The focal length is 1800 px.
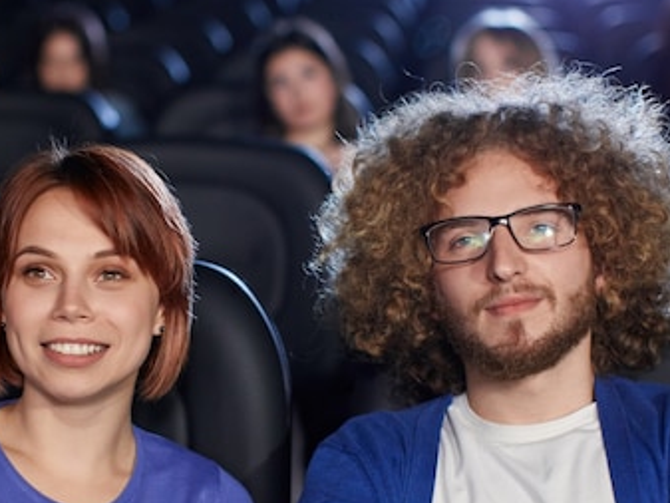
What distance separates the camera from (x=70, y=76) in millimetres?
5410

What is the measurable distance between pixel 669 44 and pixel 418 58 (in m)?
1.72

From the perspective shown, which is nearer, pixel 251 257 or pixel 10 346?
pixel 10 346

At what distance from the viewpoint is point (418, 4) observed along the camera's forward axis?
30.8 ft

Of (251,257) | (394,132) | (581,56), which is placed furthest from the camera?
(581,56)

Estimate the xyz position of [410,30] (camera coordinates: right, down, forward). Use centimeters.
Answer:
(33, -97, 795)

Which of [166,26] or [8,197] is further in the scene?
[166,26]

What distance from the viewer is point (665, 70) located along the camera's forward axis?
5752mm

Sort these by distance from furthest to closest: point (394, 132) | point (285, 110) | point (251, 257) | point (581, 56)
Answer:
point (581, 56) > point (285, 110) > point (251, 257) > point (394, 132)

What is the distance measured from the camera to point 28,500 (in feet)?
5.67

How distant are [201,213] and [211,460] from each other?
0.99 m

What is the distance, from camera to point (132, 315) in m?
1.76

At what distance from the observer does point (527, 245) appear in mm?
1883

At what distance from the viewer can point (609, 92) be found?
217 cm

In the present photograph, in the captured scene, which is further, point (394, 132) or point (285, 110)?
point (285, 110)

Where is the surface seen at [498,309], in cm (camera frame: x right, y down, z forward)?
(17, 6, 185)

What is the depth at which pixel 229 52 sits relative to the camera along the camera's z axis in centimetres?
713

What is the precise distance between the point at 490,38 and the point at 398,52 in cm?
228

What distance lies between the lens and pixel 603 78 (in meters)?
2.25

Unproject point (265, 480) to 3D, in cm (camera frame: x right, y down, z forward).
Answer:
(-7, 24, 190)

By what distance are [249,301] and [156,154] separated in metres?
0.94

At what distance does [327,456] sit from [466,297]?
221mm

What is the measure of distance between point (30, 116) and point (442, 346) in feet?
6.85
